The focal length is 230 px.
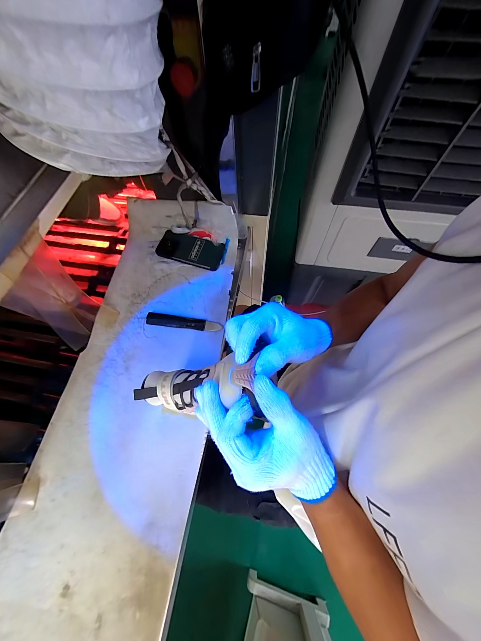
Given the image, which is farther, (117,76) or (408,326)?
(117,76)

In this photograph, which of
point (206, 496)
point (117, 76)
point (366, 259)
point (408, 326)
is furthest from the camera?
point (366, 259)

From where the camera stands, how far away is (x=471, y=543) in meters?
0.147

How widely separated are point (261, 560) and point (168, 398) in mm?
1048

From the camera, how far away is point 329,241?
0.751m

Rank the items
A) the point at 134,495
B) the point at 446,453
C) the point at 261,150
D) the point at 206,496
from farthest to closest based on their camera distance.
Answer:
the point at 206,496, the point at 261,150, the point at 134,495, the point at 446,453

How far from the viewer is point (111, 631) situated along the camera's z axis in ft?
1.107

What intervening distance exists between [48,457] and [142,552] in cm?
23.5

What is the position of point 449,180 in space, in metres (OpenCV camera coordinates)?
(0.457, -0.307, 0.510)

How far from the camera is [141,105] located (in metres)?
0.286

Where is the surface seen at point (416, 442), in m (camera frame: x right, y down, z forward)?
(0.134, 0.093, 0.177)

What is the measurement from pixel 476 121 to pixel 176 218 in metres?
0.636

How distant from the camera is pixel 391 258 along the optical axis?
76.8 centimetres

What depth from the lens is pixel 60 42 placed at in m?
0.215

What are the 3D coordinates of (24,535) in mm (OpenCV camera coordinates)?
(-353, 352, 381)

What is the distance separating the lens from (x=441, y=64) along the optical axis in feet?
1.250

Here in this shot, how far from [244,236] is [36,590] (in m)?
0.734

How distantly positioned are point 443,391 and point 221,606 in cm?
145.3

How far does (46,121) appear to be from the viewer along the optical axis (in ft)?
0.868

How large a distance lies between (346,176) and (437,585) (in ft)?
2.144

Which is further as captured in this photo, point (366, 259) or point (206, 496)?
point (366, 259)

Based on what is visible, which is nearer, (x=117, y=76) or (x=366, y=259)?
(x=117, y=76)

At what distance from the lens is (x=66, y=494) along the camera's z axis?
40.2 centimetres
